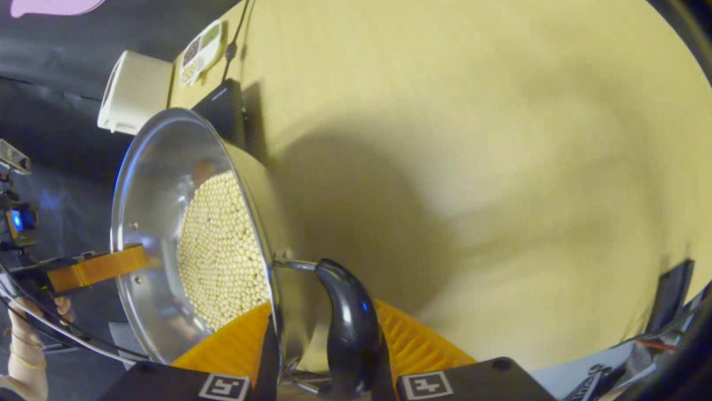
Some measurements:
Q1. Taking depth into account, what's the distance between the pot at <151, 197> and the point at <405, 347> in cm? No need to be exact. Tell me briefly.
A1. I'd say 29 cm.

Q2. What depth does the camera see the point at <433, 233> at in cm? No need to be exact. Tell me briefly.
A2. Close to 26 cm.

Q3. Depth estimate for the pot at <151, 197>, please. [cm] No need to be exact. Tell me briefly.
A3. About 25 cm from the camera.

Q4. I want to know how far the point at <174, 218> is from the camera. [cm] No need to be exact. Tell me briefly.
A4. Somewhere near 26 cm.

